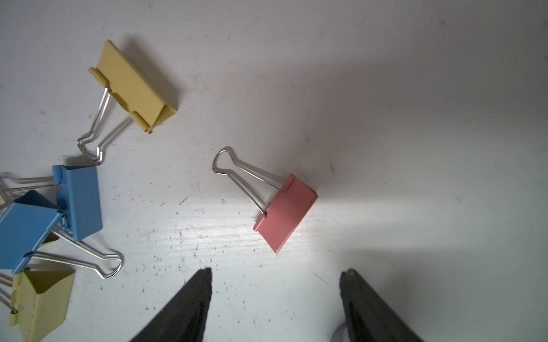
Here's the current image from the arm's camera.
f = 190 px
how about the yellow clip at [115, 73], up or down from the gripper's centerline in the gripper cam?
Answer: Nudge it up.
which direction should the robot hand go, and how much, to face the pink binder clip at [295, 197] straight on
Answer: 14 mm right and 6 mm up.
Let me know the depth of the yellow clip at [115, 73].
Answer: I'd estimate 127 mm.
